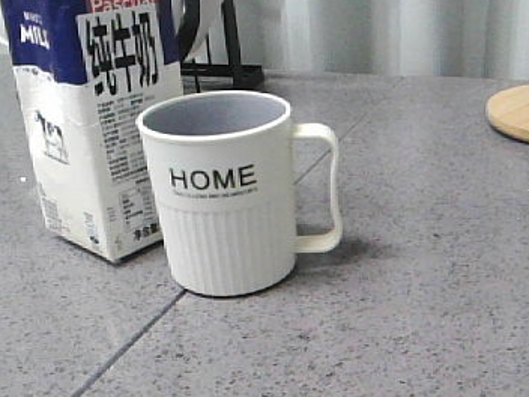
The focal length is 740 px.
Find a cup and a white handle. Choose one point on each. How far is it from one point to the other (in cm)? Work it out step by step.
Cup: at (217, 145), depth ~ 36.8 cm
White handle: at (313, 242), depth ~ 44.1 cm
Gap across the image ~ 6.5 cm
Depth gap = 44.1 - 36.8 = 7.3 cm
Total distance = sqrt(gap across the image**2 + depth gap**2) = sqrt(6.5**2 + 7.3**2) = 9.8 cm
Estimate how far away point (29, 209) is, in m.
0.535
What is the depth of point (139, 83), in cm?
41.8
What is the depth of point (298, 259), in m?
0.452
